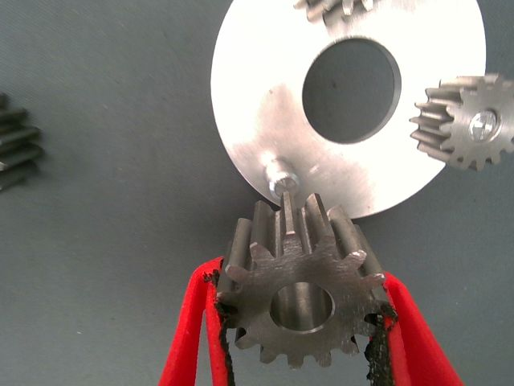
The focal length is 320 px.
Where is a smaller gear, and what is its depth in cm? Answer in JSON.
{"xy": [464, 130], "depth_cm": 14.4}
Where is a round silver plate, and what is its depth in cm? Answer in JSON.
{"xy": [430, 39], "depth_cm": 15.4}
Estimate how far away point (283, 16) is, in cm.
14.3
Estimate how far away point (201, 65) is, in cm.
15.3
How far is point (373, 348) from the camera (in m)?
0.08
